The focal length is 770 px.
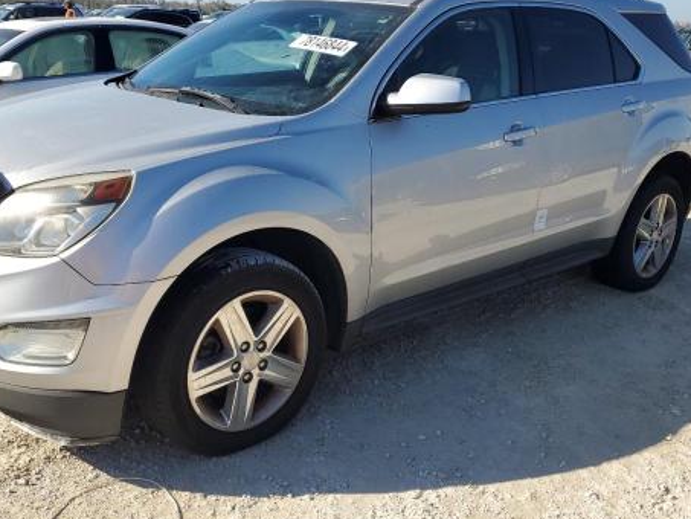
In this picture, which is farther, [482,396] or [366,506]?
[482,396]

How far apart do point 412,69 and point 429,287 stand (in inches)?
38.7

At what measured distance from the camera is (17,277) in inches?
94.0

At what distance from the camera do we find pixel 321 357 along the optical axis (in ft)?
10.3

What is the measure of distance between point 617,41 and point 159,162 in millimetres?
3031

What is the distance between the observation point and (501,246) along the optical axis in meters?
3.82

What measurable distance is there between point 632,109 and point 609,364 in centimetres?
147

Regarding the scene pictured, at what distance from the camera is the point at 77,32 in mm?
6667

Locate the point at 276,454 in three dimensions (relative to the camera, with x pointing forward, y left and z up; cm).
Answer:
(304, 27, -76)

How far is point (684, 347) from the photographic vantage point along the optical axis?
4.31 metres

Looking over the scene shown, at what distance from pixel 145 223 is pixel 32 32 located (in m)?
4.80

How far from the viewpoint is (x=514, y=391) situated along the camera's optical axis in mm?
3680

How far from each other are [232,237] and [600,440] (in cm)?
180

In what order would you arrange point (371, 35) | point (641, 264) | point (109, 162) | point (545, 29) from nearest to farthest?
point (109, 162)
point (371, 35)
point (545, 29)
point (641, 264)

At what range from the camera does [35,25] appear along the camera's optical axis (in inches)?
259

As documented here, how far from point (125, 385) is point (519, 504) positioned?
1.48 meters

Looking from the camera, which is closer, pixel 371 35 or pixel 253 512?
pixel 253 512

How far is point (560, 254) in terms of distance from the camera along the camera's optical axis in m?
4.27

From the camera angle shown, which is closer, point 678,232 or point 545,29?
point 545,29

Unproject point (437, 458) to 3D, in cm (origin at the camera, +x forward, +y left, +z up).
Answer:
(310, -36, -79)

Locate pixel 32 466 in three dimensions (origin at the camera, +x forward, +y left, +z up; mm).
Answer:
(2826, 1161, -767)

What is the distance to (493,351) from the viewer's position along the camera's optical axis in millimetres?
4052

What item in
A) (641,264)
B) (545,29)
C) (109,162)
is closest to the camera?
(109,162)
